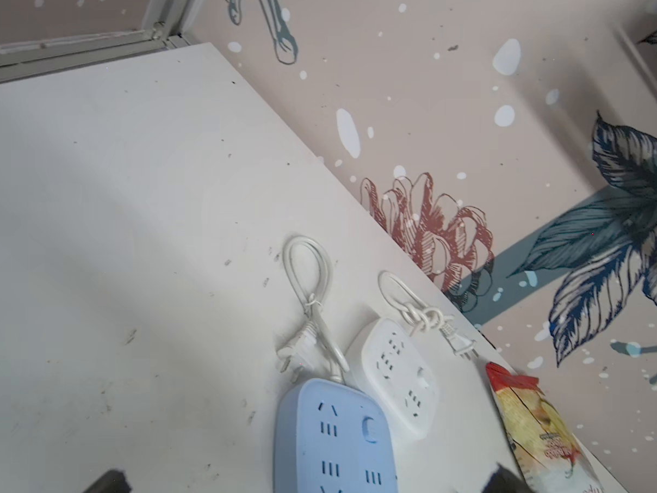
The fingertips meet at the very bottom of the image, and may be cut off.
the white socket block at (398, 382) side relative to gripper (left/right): Right.
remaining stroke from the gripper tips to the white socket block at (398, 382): 21 cm.
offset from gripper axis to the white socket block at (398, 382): Right: 9 cm, down: 15 cm.
